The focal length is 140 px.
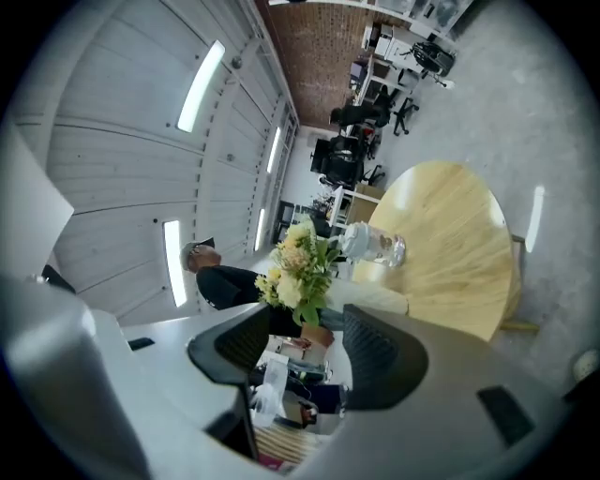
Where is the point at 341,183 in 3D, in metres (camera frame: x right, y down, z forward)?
(0.789, -1.166, 2.896)

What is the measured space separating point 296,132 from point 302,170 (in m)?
1.413

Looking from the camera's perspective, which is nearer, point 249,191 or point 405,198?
point 405,198

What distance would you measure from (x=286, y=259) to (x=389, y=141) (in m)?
3.114

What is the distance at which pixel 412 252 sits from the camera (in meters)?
0.276

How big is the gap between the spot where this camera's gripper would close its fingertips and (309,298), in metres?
0.130

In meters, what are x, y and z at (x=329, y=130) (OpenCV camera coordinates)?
(0.853, -3.736, 4.244)

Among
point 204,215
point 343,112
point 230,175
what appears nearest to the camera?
point 343,112

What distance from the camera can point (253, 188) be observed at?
3680 mm

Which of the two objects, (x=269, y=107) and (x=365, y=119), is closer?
(x=365, y=119)

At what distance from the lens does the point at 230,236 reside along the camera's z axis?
3.213m

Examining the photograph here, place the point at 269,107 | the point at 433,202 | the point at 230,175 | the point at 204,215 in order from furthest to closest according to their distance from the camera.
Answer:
1. the point at 269,107
2. the point at 230,175
3. the point at 204,215
4. the point at 433,202

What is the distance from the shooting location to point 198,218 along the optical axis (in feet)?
6.567

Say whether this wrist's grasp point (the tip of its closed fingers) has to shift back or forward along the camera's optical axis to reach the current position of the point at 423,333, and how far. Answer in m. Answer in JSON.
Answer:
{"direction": "back", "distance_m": 0.066}

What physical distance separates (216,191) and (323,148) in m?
3.835

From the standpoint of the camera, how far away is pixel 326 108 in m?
3.218

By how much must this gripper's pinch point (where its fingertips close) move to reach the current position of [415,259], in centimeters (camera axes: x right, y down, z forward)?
(24.6, -0.6, 15.2)

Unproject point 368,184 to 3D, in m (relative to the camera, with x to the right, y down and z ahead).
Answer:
(1.266, -1.055, 2.581)

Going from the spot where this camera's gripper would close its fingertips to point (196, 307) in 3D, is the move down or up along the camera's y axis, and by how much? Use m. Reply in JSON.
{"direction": "down", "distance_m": 1.409}

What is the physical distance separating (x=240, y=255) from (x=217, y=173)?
2471 millimetres

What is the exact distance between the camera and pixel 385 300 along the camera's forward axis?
234 millimetres

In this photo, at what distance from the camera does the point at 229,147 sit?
7.272 ft

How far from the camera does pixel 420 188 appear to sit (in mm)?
282

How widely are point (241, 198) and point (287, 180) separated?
6.350ft

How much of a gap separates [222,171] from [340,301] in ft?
9.631

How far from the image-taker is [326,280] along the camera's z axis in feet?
0.820
